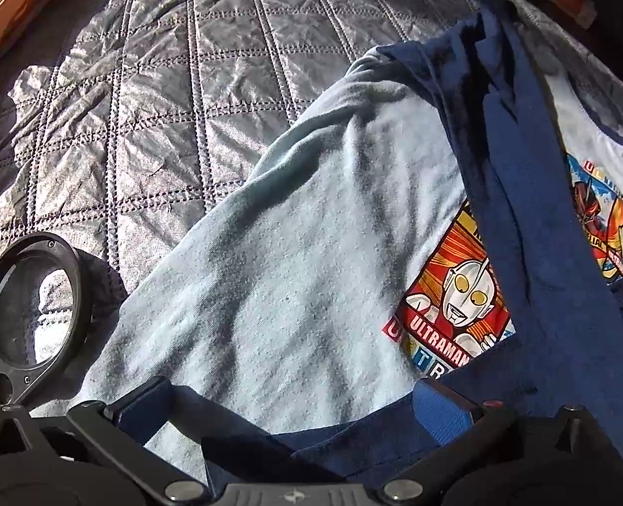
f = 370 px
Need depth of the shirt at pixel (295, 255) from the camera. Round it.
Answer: Approx. 16 cm.
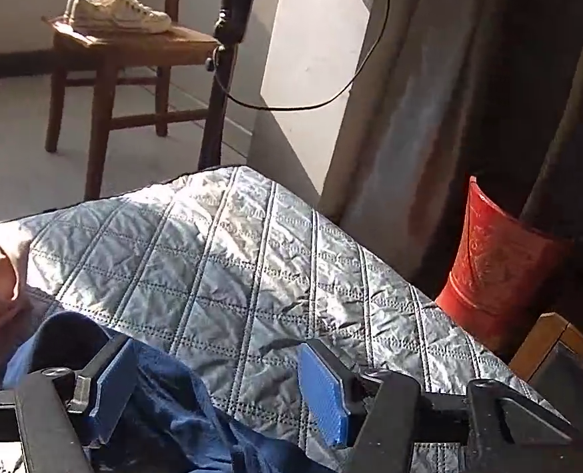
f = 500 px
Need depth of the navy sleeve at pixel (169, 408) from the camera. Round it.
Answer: Approx. 29 cm.
